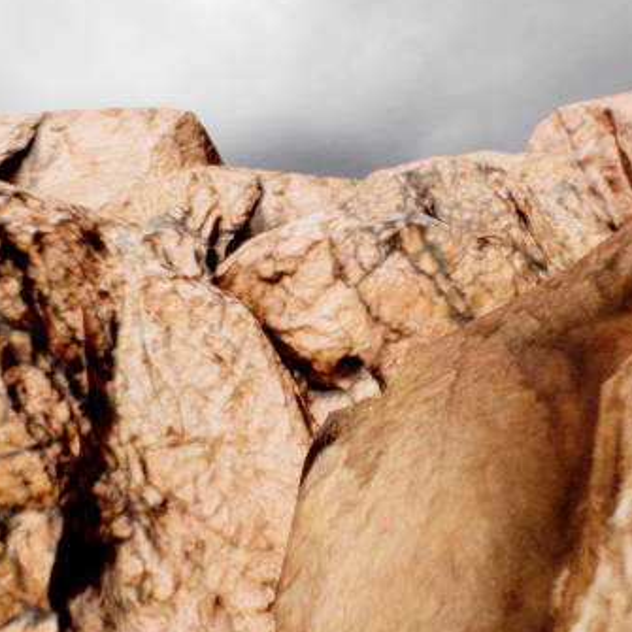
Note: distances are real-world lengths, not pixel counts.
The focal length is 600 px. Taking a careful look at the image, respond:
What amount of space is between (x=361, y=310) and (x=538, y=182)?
85.2ft

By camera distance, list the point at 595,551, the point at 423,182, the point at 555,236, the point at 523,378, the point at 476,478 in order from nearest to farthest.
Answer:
the point at 595,551 < the point at 476,478 < the point at 523,378 < the point at 423,182 < the point at 555,236

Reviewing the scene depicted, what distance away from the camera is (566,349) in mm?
6009

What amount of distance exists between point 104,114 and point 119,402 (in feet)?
163

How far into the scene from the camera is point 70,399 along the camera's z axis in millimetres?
24787

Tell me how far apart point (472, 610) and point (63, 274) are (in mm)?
26518

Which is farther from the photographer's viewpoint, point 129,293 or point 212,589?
point 129,293

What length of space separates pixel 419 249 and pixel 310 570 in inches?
1209

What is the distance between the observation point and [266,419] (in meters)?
30.3

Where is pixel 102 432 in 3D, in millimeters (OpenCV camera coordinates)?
(-8757, 4734, 25809)

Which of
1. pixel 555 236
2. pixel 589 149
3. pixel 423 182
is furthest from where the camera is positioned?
pixel 589 149

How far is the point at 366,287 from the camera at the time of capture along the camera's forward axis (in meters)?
33.7

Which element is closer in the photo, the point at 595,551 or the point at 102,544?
the point at 595,551

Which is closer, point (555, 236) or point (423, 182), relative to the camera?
point (423, 182)

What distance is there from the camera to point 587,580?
373 centimetres

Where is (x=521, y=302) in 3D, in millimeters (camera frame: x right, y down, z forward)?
(2733, -197, 7873)

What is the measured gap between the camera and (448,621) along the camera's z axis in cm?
390

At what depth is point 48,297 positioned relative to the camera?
2610cm

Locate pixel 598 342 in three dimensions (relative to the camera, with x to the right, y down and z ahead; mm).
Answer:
(2788, 243, 5840)

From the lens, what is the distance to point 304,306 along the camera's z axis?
34.3 m

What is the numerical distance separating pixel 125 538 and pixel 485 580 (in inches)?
930

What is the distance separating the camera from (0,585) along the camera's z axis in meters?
21.8

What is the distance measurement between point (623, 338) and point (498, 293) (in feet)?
98.8
